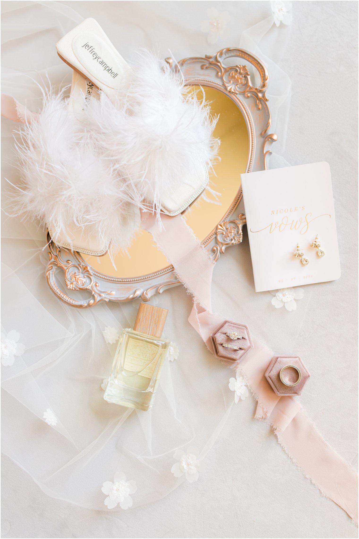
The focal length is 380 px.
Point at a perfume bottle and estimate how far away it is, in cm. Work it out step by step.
Pixel: (139, 360)
Edges: (126, 405), (154, 306)
Size in the image = sqrt((154 - 126)^2 + (405 - 306)^2) = 103 px
Real size ≈ 12.1 cm
Depth = focal length * real size / size in the image = 380 * 12.1 / 103 = 44.6 cm
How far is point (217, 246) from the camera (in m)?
0.446
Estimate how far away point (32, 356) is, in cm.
46.4
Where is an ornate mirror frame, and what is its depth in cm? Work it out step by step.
Pixel: (231, 220)
Edges: (89, 306), (265, 69)
Size in the image = sqrt((265 - 89)^2 + (306 - 69)^2) = 295 px
Real size ≈ 35.0 cm
Depth = focal length * real size / size in the image = 380 * 35.0 / 295 = 45.1 cm
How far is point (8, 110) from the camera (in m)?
0.443
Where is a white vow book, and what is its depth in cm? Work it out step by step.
Pixel: (291, 226)
Edges: (288, 166), (294, 285)
Size in the image = sqrt((294 - 288)^2 + (285 - 166)^2) = 119 px
Real size ≈ 14.2 cm
Depth = focal length * real size / size in the image = 380 * 14.2 / 119 = 45.3 cm
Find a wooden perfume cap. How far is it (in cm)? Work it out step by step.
Pixel: (150, 319)
Edges: (135, 331), (166, 309)
Size in the image = sqrt((166 - 135)^2 + (331 - 309)^2) = 38 px
Real size ≈ 4.4 cm
Depth = focal length * real size / size in the image = 380 * 4.4 / 38 = 44.0 cm
